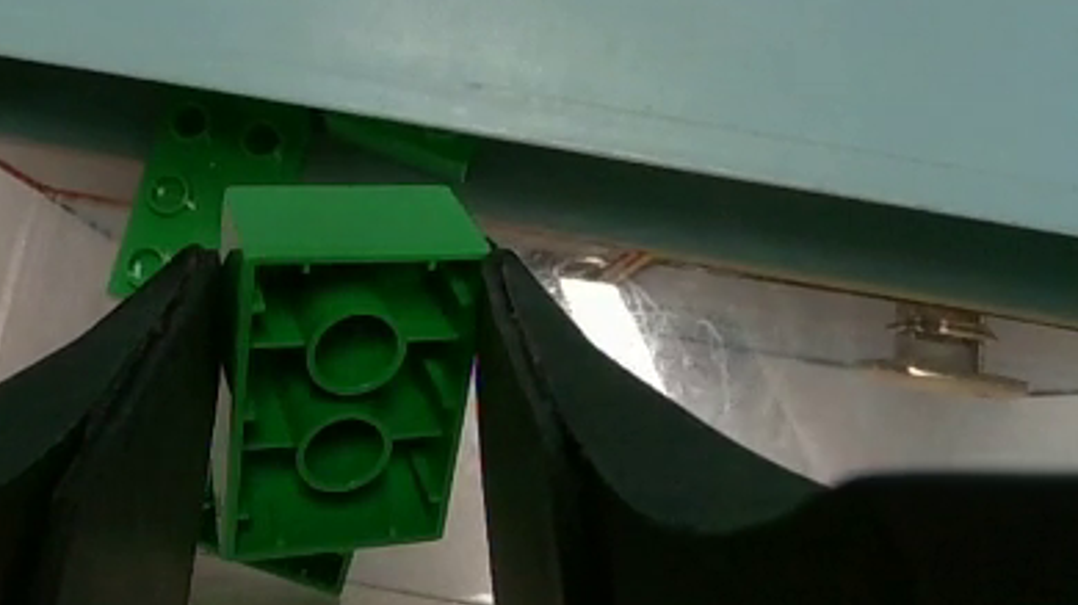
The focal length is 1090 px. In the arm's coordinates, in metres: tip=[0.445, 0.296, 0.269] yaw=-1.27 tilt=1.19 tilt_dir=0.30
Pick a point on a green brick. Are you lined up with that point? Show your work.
Green brick: at (338, 429)
Spot straight below the gripper: (353, 274)
Error right in the image ~ -0.001 m
Error up in the image ~ -0.021 m
Image right, in the arm's axes = (cos(yaw), sin(yaw)) = (cos(-1.27), sin(-1.27)) = (0.296, -0.955)
Image up, in the arm's axes = (-sin(yaw), cos(yaw)) = (0.955, 0.296)
Move = error right * image right + error up * image up = -0.001 * (0.296, -0.955) + (-0.021) * (0.955, 0.296) = (-0.020, -0.005) m
New position = tip + move = (0.445, 0.296) + (-0.020, -0.005) = (0.425, 0.291) m
Distance to move = sqrt((-0.020)**2 + (-0.005)**2) = 0.021 m
Lined up (within 0.02 m)? 0.021 >= 0.02, so no
